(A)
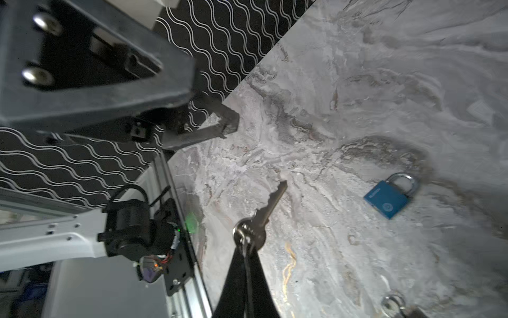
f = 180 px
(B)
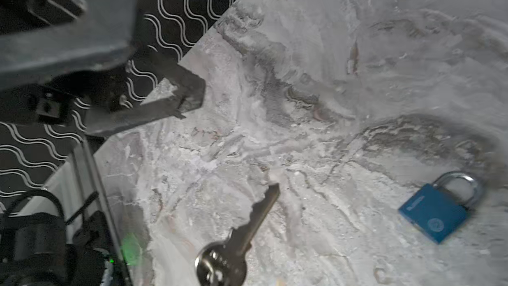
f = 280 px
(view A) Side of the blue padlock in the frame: right.
